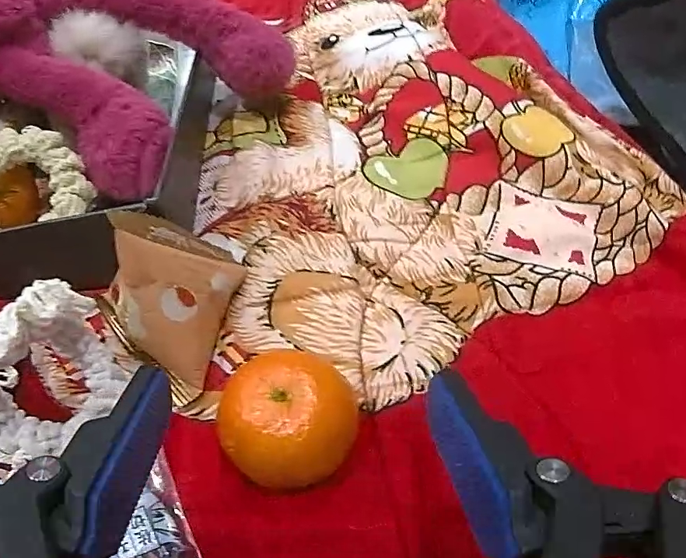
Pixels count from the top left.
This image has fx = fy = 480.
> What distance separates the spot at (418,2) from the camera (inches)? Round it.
Estimated at 12 inches.
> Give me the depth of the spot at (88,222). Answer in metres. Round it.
0.14 metres from the camera.
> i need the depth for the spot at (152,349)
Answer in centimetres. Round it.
Close to 14 centimetres.
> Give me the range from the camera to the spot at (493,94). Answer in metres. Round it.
Looks like 0.20 metres.
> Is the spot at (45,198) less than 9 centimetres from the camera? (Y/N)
N
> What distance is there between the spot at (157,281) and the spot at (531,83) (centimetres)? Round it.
20 centimetres
